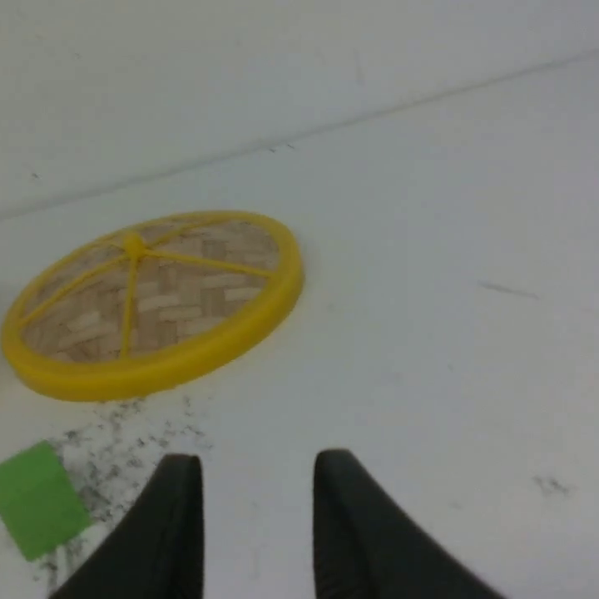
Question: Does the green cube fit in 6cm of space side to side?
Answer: Yes.

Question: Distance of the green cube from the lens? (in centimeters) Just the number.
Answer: 35.2

